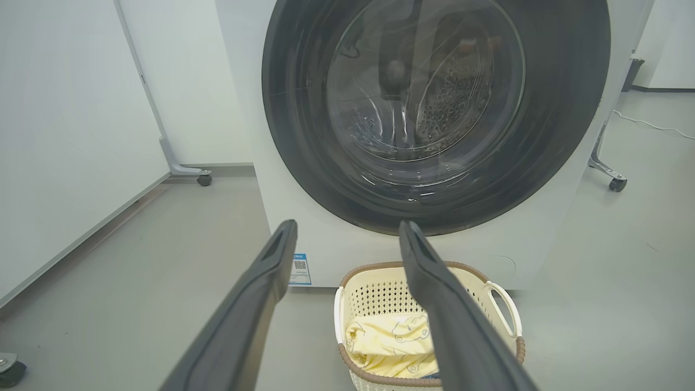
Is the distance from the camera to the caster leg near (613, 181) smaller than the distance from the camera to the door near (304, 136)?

no

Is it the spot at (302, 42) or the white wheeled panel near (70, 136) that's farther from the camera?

the white wheeled panel near (70, 136)

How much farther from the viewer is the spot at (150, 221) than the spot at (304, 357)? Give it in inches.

17.9 in

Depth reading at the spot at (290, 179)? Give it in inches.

19.4 in

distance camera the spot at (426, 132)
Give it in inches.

18.9 in

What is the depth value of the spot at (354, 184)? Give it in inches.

18.4 in

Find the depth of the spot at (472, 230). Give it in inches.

20.6 in

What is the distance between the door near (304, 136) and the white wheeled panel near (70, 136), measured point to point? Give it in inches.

33.1 in

